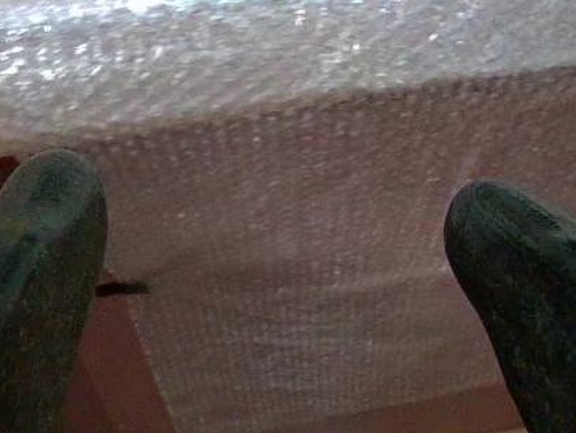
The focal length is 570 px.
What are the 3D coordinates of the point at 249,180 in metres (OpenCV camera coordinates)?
(-0.026, -0.023, 0.351)

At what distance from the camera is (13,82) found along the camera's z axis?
0.261m

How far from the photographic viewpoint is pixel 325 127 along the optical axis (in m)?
0.318

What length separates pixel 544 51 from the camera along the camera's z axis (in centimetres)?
29.9

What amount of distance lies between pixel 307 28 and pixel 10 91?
0.500 feet

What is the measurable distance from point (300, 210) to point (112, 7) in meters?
0.189

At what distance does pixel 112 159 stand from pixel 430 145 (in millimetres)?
193

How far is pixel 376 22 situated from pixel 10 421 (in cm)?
25.5

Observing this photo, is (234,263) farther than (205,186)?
Yes

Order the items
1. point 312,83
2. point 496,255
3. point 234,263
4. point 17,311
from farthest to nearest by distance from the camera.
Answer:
point 234,263 > point 312,83 > point 496,255 > point 17,311

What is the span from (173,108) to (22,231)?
0.219 m

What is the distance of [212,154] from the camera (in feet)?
1.052

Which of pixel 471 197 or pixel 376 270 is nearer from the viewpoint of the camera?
pixel 471 197

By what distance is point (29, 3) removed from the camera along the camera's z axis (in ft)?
0.832

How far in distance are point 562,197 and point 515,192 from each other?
356 millimetres

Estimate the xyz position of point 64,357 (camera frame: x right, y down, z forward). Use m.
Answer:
(-0.032, 0.020, 0.078)

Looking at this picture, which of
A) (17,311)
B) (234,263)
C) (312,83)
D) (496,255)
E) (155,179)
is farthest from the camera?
(234,263)

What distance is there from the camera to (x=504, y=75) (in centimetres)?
30.7

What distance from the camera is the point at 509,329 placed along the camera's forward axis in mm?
87

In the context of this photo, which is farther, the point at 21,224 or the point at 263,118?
the point at 263,118

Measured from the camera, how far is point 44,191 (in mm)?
83

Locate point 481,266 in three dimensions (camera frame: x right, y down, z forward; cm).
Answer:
(3.1, 0.8, 9.4)

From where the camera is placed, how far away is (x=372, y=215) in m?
0.404
